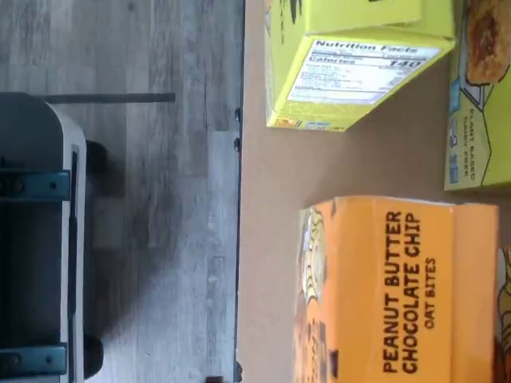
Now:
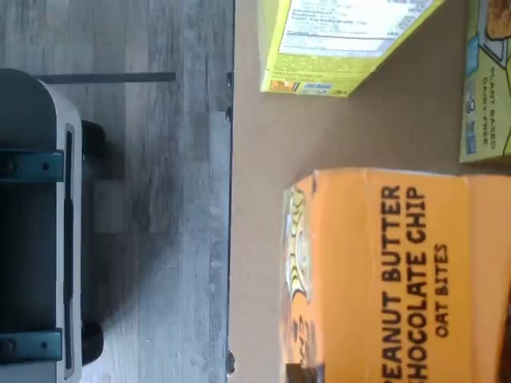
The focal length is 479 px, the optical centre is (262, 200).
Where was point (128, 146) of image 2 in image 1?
[128, 164]
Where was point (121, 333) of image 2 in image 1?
[120, 348]
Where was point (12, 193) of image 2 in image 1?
[19, 211]
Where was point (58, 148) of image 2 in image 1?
[65, 168]
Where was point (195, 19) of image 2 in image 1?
[194, 43]
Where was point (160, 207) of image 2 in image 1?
[159, 223]
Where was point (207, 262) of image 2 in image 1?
[204, 278]
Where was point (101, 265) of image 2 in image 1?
[100, 280]
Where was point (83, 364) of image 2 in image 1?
[85, 377]
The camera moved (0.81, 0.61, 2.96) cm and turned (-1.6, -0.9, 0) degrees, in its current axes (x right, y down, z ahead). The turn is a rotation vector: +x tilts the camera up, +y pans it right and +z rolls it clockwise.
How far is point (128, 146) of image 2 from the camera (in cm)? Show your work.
Same point in image 1: (128, 164)
Lens distortion: small
With the camera's turn undone = (128, 164) rotated by (1.6, 0.9, 0) degrees = (136, 151)
Shift in x = 136 − 128 = 8 px, too small to triangulate
Depth by eye ≈ 99.5 cm
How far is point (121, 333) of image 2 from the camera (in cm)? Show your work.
Same point in image 1: (120, 348)
Lens distortion: small
With the camera's turn undone = (120, 348) rotated by (1.6, 0.9, 0) degrees = (129, 333)
Shift in x = 129 − 121 = 8 px, too small to triangulate
Depth by eye ≈ 98.3 cm
